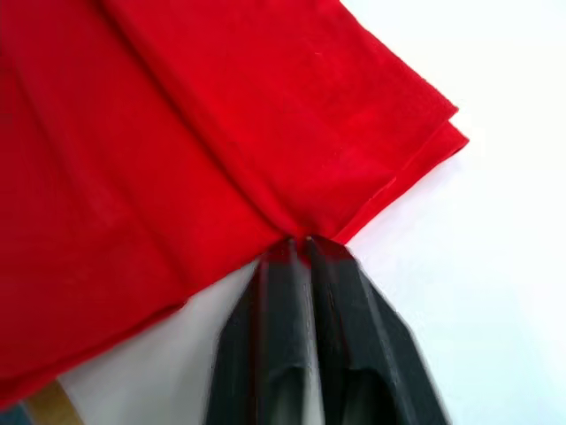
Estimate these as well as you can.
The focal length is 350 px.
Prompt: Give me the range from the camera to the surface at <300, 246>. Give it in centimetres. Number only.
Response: 9.4

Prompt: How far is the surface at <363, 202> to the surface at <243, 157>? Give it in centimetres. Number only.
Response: 3.7

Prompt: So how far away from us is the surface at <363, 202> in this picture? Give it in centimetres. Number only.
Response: 10.1

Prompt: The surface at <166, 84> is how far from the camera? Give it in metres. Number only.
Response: 0.110

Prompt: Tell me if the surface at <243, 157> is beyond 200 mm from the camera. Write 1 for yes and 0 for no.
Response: 0

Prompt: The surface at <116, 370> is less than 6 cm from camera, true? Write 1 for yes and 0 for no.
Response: 0

